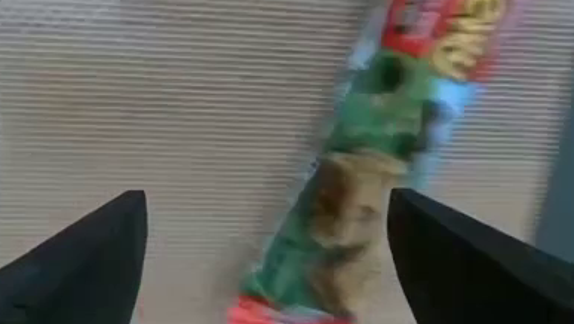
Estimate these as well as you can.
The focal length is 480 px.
Give me the direct distance from the red-and-green wrapped granola bar seen at x=392, y=110 to the spot at pixel x=432, y=33. [mm]
21 millimeters
Please report the distance between the lens and the red-and-green wrapped granola bar seen at x=392, y=110. [mm]
129 millimeters
For the spot at pixel x=152, y=320 and the spot at pixel x=63, y=159, whose distance to the camera is larger?
the spot at pixel x=152, y=320
What's the camera's distance to the spot at pixel x=432, y=33 in mm?
123 millimeters
The spot at pixel x=63, y=159 and the spot at pixel x=79, y=153: distance in mm?
5 millimeters
What's the distance to the spot at pixel x=79, y=153 from the camera position in mm?
132 millimeters
